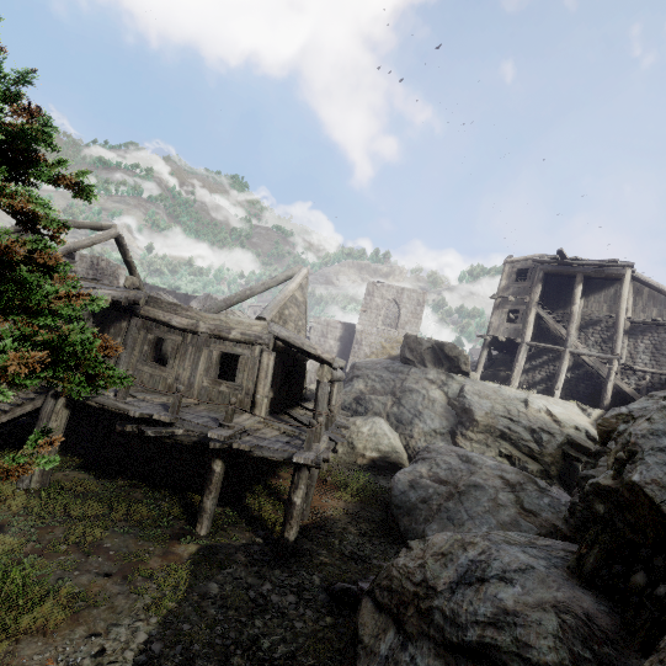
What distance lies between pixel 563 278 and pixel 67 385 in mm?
29235

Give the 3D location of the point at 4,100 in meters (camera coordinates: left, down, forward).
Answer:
(3.02, -2.14, 3.59)

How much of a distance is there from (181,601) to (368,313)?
3301 centimetres

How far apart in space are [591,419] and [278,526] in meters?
17.4

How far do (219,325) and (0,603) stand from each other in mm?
8324

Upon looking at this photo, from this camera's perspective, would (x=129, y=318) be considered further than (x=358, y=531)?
Yes

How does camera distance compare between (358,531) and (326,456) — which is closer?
(326,456)

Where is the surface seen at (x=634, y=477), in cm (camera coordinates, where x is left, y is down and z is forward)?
(-333, 159, 438)

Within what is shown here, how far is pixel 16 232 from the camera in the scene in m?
18.5

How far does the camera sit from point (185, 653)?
20.5ft

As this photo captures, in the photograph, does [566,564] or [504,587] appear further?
[566,564]

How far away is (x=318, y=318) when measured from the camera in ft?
135

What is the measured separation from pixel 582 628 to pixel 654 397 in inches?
242

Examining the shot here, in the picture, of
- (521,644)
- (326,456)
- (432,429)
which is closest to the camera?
(521,644)

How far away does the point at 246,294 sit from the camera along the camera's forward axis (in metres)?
16.3

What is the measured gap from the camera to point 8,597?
655cm

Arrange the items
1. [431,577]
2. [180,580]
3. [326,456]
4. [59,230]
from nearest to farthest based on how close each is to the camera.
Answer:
1. [59,230]
2. [431,577]
3. [180,580]
4. [326,456]

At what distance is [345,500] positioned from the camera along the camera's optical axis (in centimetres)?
1417

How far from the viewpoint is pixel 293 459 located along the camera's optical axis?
30.6ft

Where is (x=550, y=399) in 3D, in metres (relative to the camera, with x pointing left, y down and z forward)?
(-11.55, 3.53, 20.98)

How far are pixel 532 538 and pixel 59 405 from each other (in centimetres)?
1143

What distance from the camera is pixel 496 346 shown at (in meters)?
27.9

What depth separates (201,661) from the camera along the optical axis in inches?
242
